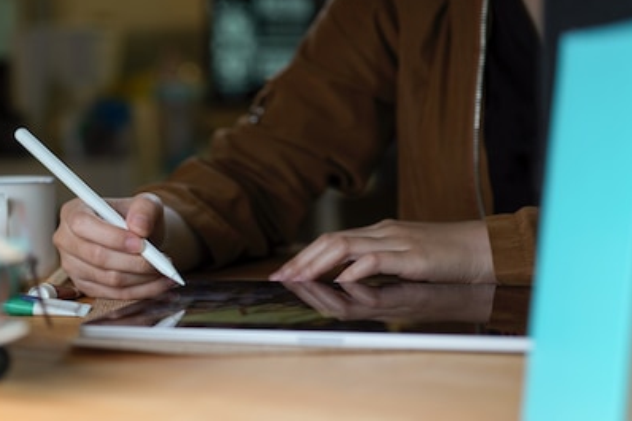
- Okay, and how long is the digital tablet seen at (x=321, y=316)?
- My estimate is 24.9 cm.
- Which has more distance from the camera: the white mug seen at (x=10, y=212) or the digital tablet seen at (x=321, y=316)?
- The white mug is further.
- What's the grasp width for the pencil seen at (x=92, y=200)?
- 0.9 cm
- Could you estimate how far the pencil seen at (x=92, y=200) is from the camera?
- Depth: 117.1 cm.
